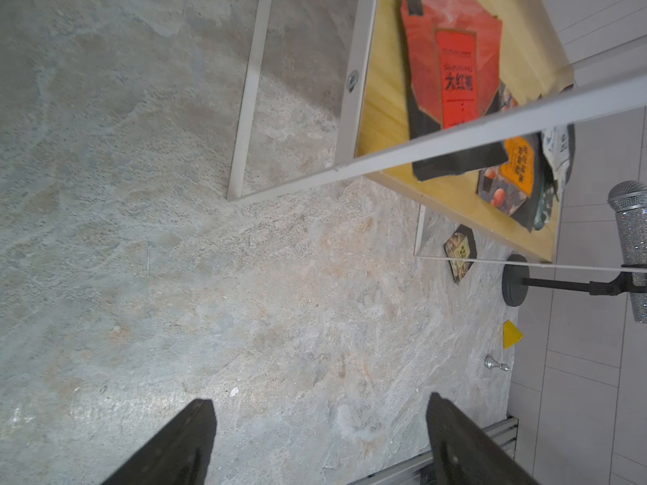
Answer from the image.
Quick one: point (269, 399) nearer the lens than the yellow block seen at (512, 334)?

Yes

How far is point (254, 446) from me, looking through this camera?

26.1 cm

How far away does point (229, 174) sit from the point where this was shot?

24.4 cm

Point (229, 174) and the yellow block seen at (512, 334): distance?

65.6 cm

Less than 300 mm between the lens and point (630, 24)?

No

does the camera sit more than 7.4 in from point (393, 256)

Yes

